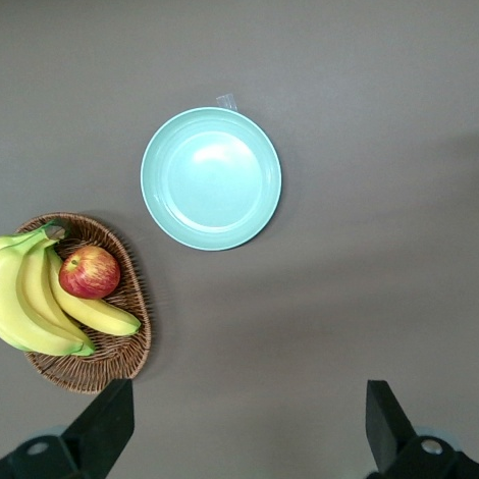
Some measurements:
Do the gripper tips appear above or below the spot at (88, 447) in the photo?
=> Above
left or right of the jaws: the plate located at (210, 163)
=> Left
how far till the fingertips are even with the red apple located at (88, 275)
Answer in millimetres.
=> About 363 mm
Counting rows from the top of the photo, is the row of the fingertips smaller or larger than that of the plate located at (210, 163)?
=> Larger
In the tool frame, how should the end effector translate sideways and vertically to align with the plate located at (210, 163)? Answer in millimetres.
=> Left by 85 mm, up by 134 mm
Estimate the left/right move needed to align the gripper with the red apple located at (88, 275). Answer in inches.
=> Left by 9.6 in
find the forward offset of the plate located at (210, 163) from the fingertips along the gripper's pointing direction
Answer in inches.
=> About 16.3 in
